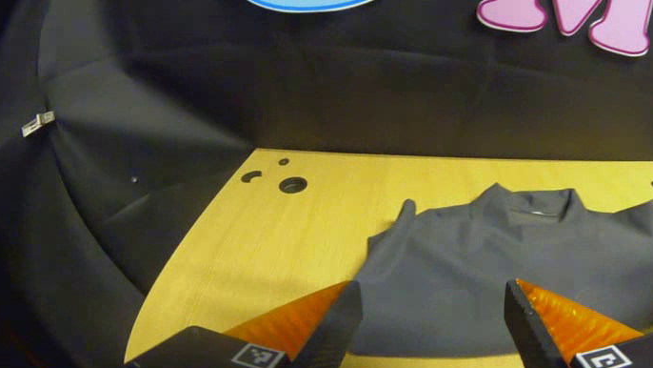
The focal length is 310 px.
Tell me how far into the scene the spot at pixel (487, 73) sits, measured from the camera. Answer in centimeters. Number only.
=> 43.8
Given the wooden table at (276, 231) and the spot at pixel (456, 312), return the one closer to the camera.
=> spot at pixel (456, 312)
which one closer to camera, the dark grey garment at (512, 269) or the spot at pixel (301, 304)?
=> spot at pixel (301, 304)
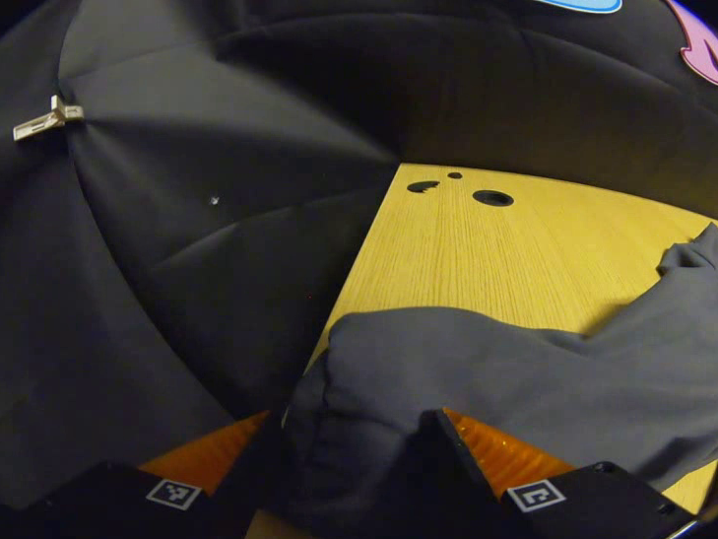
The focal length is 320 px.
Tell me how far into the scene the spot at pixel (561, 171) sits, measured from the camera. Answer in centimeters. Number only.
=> 42.0
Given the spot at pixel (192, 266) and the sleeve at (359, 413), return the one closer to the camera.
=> sleeve at (359, 413)
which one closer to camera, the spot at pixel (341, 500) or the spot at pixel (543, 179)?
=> spot at pixel (341, 500)
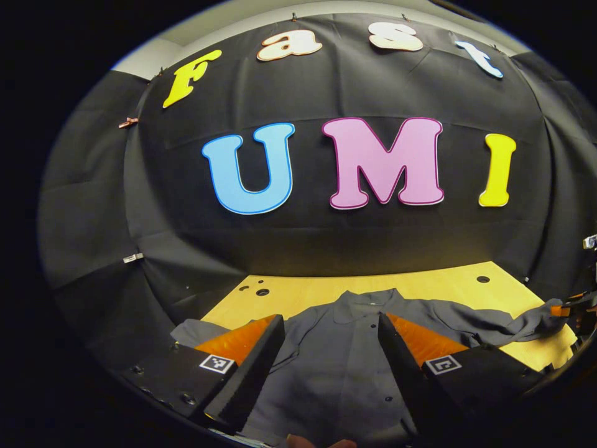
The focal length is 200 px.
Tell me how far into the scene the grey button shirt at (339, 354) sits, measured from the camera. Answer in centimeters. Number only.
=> 33.6
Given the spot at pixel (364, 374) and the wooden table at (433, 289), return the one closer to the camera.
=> spot at pixel (364, 374)
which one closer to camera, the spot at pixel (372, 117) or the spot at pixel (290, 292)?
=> spot at pixel (372, 117)
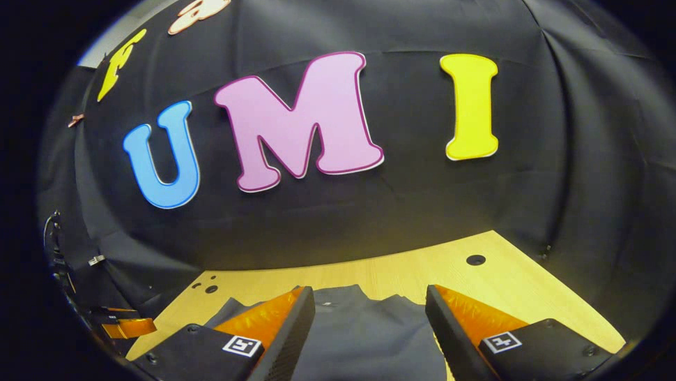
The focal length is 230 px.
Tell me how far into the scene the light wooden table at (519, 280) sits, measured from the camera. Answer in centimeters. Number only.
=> 35.2
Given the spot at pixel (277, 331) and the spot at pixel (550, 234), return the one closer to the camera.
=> spot at pixel (277, 331)
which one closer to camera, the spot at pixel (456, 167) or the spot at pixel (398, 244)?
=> spot at pixel (456, 167)
